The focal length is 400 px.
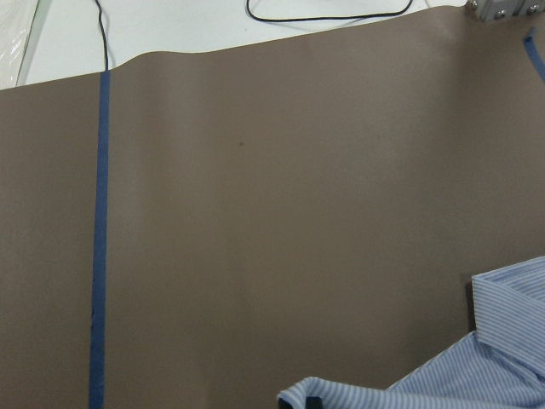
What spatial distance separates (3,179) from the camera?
338 millimetres

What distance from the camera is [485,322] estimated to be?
25.8 centimetres

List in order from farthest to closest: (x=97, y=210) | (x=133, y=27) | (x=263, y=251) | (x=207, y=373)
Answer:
(x=133, y=27)
(x=97, y=210)
(x=263, y=251)
(x=207, y=373)

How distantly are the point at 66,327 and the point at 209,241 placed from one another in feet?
0.377

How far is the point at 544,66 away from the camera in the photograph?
0.354 m

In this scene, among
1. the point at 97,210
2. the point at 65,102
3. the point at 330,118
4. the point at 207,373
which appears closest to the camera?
the point at 207,373

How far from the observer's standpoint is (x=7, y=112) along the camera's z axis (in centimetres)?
37.2

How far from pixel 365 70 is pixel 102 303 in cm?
29.6

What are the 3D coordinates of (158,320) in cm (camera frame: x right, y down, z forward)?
(-7.9, 7.9, 27.4)

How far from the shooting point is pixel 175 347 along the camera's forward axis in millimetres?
265

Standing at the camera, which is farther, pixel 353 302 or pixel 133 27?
pixel 133 27

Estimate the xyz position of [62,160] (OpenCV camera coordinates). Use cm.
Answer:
(-18.2, -4.0, 34.2)

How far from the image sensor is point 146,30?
0.568 m

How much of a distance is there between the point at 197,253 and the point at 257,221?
51 mm

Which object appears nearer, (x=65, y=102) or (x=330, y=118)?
(x=330, y=118)

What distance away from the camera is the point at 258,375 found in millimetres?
254

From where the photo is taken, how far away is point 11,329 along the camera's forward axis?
0.913 ft

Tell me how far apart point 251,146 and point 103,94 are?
157mm

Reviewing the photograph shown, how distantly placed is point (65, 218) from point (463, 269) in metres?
0.303

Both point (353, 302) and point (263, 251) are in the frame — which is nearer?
point (353, 302)

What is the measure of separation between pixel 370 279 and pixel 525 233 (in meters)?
0.119

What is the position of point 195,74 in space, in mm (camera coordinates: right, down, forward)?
(-74, -126, 377)

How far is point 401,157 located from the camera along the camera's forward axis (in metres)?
0.321
